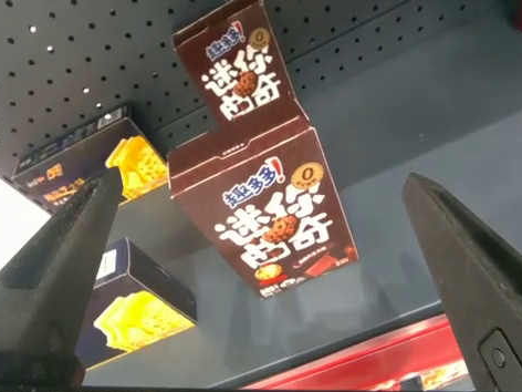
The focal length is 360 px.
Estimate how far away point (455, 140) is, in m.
0.342
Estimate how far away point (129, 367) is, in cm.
33.2
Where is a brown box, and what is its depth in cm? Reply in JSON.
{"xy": [251, 184], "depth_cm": 21.3}
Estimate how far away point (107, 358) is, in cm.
34.2
